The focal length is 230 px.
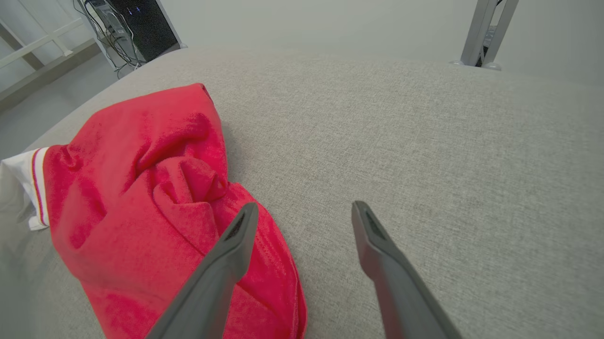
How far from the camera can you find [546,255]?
0.125 meters

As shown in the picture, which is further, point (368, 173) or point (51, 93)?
point (51, 93)

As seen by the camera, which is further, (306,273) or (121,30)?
(121,30)

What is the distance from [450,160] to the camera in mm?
177

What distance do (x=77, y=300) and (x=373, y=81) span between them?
13.52 inches

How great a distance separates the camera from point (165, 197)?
5.62 inches

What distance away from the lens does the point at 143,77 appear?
1.380ft

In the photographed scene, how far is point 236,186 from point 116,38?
5.634 feet

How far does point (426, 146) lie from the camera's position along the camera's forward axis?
0.625 ft

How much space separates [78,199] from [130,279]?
0.089m

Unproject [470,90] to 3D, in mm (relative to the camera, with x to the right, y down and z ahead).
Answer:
(176, -81, 236)

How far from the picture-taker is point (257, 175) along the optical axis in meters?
0.200

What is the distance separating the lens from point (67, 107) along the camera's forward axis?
148.2 cm

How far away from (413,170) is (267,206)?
115 millimetres

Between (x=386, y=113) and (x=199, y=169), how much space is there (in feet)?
0.574

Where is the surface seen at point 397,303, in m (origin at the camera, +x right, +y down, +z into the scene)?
(0.026, 0.036, 0.062)

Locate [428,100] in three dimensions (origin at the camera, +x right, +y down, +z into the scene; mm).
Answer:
(128, -68, 232)

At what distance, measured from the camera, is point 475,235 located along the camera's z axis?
0.458 feet

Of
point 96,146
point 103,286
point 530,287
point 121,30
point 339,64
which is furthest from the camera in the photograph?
point 121,30

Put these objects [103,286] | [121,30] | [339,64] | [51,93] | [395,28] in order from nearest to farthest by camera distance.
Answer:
[103,286] < [339,64] < [395,28] < [121,30] < [51,93]

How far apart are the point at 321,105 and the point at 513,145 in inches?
6.67

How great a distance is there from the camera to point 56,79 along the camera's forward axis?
158.2 centimetres
